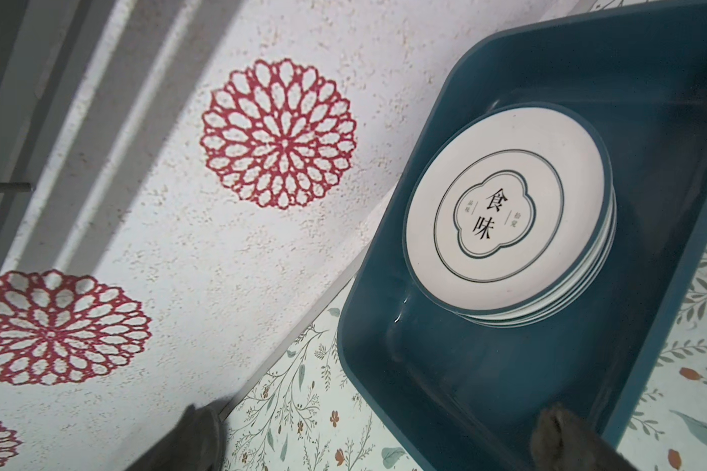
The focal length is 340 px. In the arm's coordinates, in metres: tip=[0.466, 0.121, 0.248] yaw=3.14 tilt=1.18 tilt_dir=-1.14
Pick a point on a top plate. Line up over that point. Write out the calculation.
Top plate: at (502, 223)
Spot straight below the gripper: (612, 437)
Error right in the image ≈ -0.021 m
Error up in the image ≈ 0.151 m
Image right, in the arm's axes = (cos(yaw), sin(yaw)) = (cos(3.14), sin(3.14)) = (-1.000, 0.002)
Image up, in the arm's axes = (-sin(yaw), cos(yaw)) = (-0.002, -1.000)
Move = error right · image right + error up · image up = -0.021 · (-1.000, 0.002) + 0.151 · (-0.002, -1.000) = (0.021, -0.151) m
Target = tip + move = (0.466, 0.121) + (0.021, -0.151) = (0.487, -0.030) m
Distance to move = √(0.021² + (-0.151)²) = 0.152 m
Lined up to begin with (within 0.02 m)? 0.152 ≥ 0.02, so no
